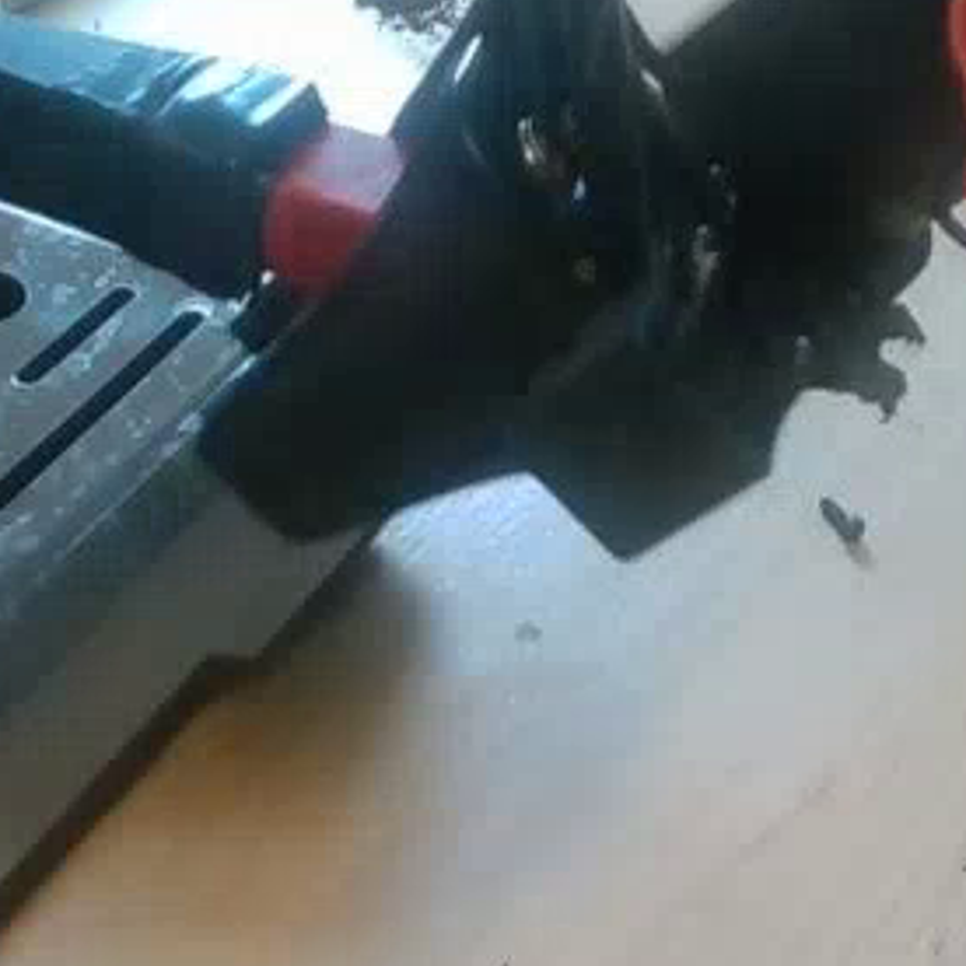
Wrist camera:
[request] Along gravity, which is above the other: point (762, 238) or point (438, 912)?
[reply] point (762, 238)
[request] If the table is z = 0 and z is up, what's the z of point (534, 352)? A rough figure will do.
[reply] 147 millimetres
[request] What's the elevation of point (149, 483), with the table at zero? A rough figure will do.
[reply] 56 millimetres
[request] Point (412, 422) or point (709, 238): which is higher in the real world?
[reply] point (709, 238)
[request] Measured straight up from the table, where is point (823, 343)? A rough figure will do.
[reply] 143 millimetres
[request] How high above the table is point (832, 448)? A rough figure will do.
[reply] 0 millimetres
